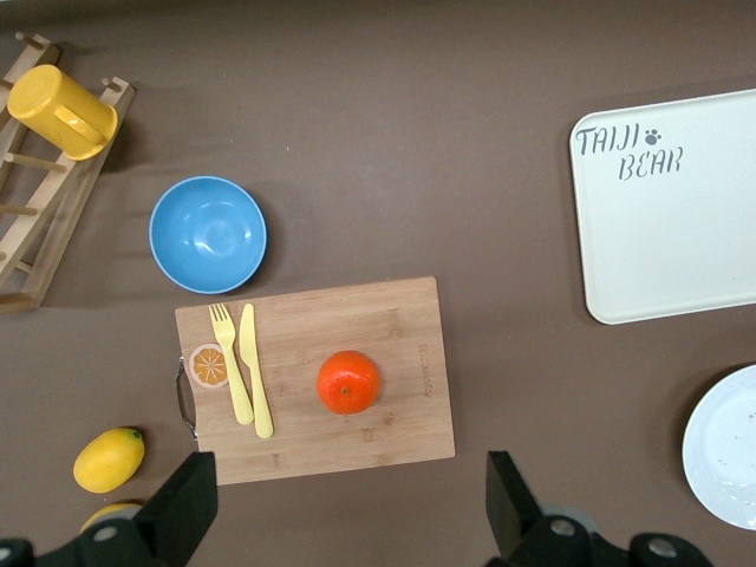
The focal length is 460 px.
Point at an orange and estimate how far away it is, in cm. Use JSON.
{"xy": [347, 377], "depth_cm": 52.4}
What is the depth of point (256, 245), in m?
0.553
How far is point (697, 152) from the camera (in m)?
0.568
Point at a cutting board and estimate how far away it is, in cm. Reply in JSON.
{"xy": [386, 319], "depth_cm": 57.4}
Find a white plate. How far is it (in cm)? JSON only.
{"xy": [721, 431], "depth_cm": 59.7}
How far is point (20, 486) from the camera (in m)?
0.603
